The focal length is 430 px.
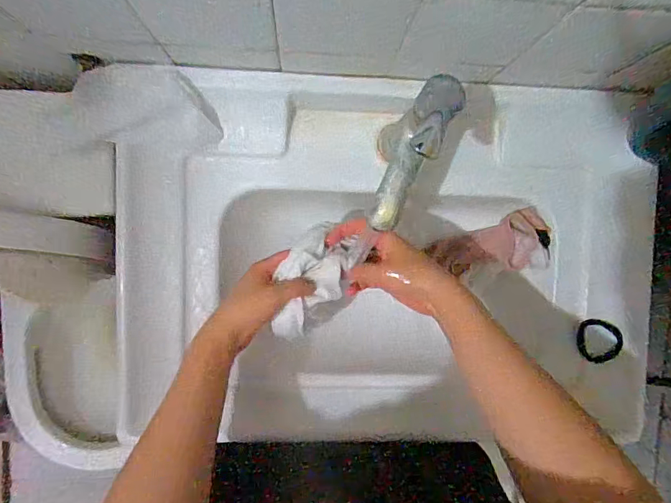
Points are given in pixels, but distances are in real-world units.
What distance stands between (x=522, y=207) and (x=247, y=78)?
34.9 cm

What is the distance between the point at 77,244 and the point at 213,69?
283mm

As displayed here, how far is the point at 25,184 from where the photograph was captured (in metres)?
0.50

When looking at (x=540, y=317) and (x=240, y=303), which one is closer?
(x=240, y=303)

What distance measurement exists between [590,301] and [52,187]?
0.65 meters

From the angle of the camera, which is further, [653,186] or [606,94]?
[653,186]

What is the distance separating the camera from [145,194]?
45.4cm

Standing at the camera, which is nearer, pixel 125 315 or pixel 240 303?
pixel 240 303

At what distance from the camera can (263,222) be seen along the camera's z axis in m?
0.51

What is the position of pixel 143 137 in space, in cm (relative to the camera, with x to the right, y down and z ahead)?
(-19.8, -11.7, 44.1)

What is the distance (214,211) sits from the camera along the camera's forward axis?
0.48 metres

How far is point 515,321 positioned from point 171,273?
1.383ft

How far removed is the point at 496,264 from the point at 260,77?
0.36 meters

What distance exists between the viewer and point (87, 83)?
1.394 feet

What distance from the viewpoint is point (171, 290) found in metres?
0.48

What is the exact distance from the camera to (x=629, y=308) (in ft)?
1.64

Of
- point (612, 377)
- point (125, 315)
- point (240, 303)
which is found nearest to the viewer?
point (240, 303)

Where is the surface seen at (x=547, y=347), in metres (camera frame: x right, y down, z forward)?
(0.261, 0.118, 0.526)

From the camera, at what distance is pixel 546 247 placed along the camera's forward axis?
509mm

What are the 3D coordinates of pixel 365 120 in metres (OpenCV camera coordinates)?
(0.033, -0.144, 0.474)

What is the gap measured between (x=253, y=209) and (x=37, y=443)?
1.016 ft

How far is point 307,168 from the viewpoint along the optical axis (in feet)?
1.62

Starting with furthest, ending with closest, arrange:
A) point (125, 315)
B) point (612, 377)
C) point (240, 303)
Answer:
1. point (612, 377)
2. point (125, 315)
3. point (240, 303)
